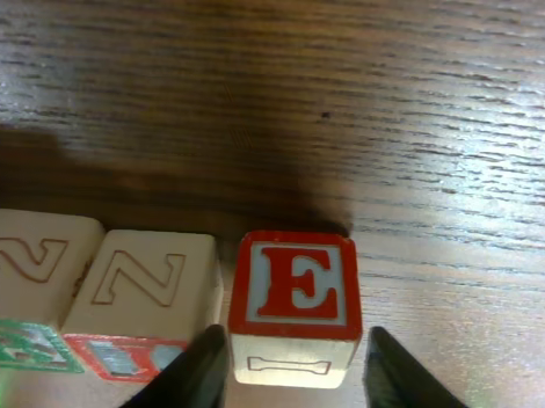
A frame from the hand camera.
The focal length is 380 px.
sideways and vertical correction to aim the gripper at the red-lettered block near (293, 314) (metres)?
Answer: Right 0.000 metres, then up 0.014 metres.
